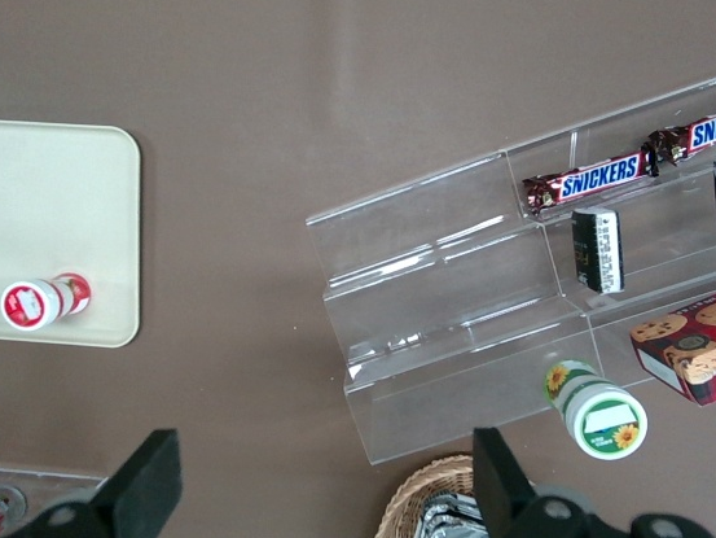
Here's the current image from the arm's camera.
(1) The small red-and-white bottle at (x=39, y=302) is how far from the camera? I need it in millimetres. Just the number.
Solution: 529
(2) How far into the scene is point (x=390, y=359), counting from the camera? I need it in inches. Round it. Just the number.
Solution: 22
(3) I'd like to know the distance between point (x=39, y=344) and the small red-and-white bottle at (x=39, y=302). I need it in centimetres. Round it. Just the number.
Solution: 13
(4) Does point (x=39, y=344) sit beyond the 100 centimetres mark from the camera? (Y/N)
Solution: N
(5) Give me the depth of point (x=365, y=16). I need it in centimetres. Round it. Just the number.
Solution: 54
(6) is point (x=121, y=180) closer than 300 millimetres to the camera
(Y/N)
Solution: N
